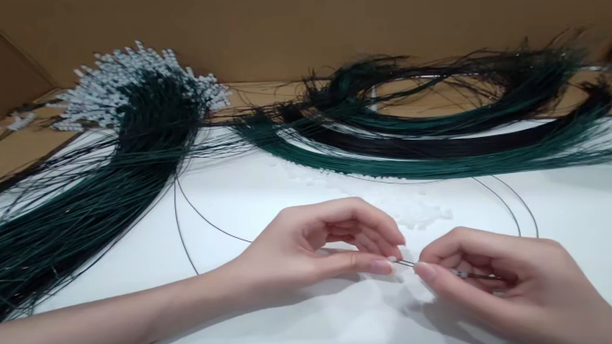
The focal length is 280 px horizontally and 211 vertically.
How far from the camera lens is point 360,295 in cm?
17.8

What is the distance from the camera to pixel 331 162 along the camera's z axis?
0.325 metres

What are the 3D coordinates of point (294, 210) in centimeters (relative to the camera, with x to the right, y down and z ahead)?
(-0.7, 3.1, 16.7)

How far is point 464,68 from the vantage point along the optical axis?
0.427m

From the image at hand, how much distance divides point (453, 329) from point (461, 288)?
6.1 cm

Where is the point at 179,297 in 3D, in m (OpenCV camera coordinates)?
(-0.077, 0.099, 0.154)

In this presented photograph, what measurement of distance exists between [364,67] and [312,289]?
45.3 centimetres

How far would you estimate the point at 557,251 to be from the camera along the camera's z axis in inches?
4.63

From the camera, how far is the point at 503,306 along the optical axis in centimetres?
11.1

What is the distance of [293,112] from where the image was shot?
435mm

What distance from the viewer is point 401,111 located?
401 millimetres

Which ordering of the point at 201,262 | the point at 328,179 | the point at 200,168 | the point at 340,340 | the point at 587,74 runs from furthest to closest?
the point at 587,74, the point at 200,168, the point at 328,179, the point at 201,262, the point at 340,340

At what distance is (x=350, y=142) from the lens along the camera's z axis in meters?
0.359

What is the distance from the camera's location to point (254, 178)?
325 mm

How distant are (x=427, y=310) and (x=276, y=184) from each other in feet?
0.712

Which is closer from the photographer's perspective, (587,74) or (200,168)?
(200,168)

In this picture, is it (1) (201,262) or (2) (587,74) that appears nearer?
(1) (201,262)

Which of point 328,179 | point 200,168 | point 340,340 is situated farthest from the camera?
point 200,168

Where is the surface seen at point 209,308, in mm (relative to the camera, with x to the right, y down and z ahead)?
(-60, 109, 152)

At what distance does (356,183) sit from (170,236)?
193 mm

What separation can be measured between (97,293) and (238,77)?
1.912ft

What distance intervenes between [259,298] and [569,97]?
19.79 inches

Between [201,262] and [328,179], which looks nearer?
[201,262]
